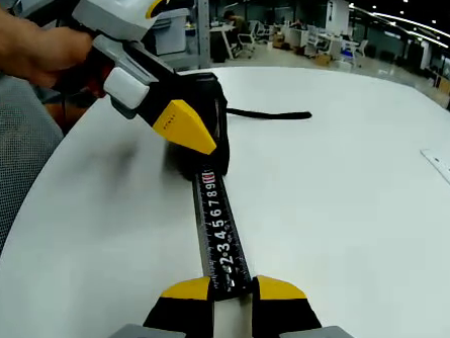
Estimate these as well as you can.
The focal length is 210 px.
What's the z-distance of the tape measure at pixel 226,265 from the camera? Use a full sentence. Relative to the camera, the tape measure at pixel 226,265 sits at a depth of 0.117 metres.
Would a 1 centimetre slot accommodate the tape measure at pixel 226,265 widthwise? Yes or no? No
